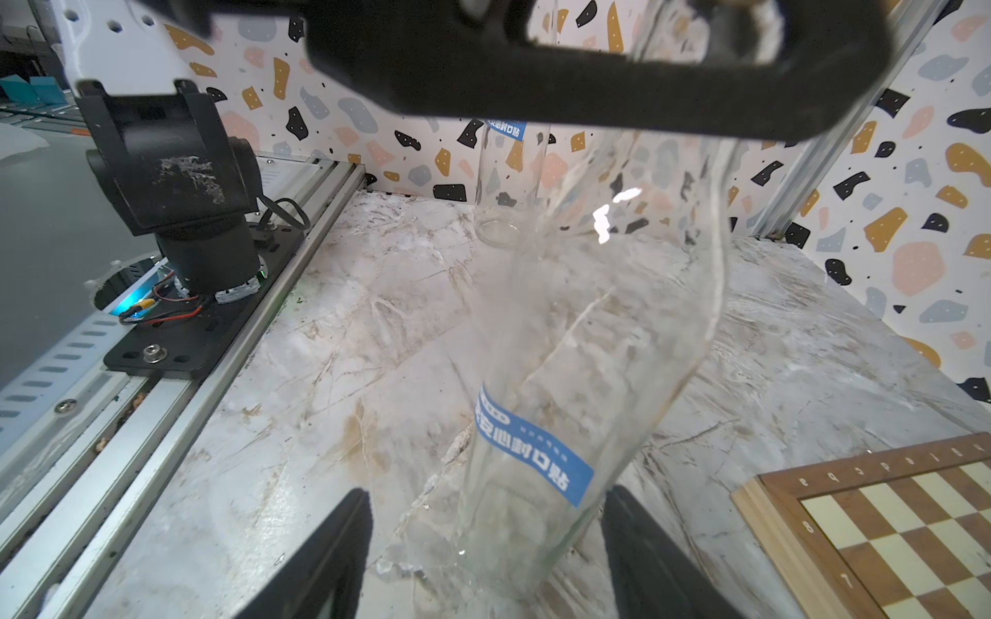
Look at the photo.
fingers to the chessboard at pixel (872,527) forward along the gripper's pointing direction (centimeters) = 7.4
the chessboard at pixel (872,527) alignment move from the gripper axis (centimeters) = right: 23.5, down: 12.0
